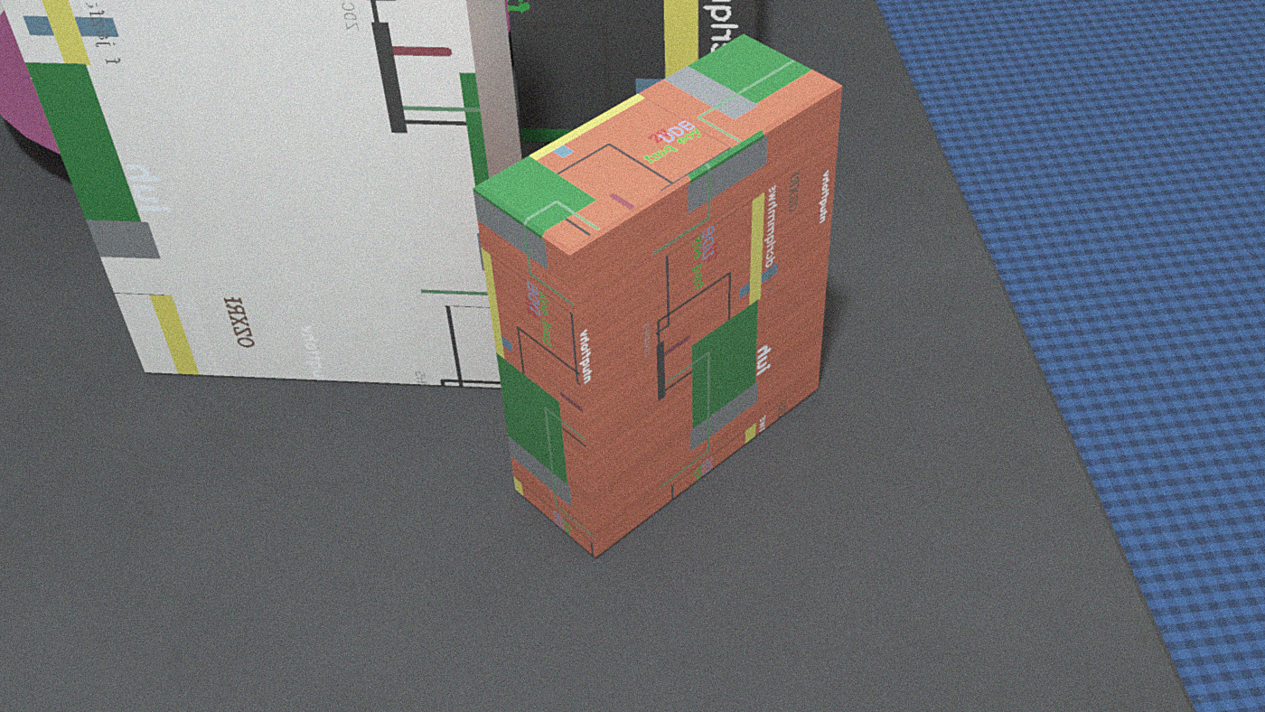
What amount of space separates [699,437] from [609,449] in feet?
0.104

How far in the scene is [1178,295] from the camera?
1435 millimetres

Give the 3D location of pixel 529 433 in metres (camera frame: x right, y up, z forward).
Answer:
(-0.022, -0.017, 0.313)

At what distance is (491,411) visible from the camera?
35.4 cm

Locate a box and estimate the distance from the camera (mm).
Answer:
(660,284), 283 mm

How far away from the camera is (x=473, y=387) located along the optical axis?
0.361 m

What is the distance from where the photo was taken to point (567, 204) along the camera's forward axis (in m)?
0.267

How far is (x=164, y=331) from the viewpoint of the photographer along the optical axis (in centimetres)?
35.6

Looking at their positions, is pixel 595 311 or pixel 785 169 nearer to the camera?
pixel 595 311

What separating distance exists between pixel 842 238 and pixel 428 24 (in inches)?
5.96

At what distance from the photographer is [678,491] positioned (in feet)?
1.088

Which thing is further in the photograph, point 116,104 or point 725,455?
point 725,455

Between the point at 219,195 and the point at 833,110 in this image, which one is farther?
the point at 219,195

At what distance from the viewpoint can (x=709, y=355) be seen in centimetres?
31.0

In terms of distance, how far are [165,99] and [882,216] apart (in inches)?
7.69

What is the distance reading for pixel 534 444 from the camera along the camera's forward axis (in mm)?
313

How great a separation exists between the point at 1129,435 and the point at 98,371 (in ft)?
3.638

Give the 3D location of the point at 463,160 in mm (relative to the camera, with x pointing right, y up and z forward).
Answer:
(-36, 42, 310)
